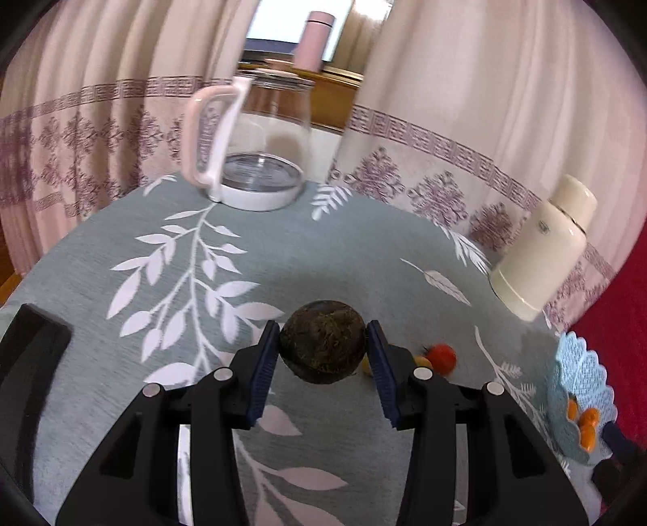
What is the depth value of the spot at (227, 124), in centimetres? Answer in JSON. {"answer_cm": 25.3}
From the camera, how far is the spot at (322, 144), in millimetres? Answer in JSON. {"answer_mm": 489}
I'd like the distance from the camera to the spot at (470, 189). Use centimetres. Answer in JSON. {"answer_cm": 45.1}
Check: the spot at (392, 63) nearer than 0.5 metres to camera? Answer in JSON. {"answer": true}
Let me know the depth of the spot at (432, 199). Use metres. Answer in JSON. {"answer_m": 0.497}
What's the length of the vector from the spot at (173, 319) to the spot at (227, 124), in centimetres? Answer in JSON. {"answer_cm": 23.0}
